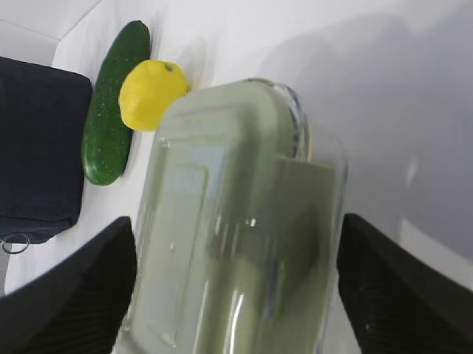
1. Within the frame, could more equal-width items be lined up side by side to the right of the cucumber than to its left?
yes
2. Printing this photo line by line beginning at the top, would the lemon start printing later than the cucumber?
no
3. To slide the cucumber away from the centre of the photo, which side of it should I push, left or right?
right
